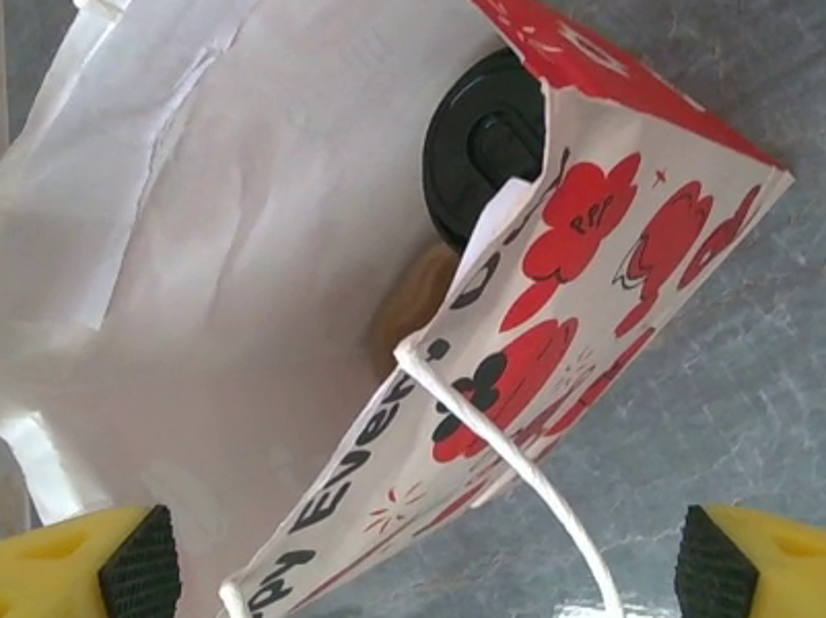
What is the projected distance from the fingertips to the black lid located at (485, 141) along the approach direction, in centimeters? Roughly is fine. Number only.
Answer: 22
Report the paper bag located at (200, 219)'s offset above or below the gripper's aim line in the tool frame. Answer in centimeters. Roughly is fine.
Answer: 6 down
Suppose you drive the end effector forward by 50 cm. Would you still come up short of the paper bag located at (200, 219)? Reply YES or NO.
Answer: NO
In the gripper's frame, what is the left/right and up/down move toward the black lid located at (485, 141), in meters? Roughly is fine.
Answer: 0.02 to the right; 0.03 down
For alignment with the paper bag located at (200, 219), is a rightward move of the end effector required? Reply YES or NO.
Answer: NO
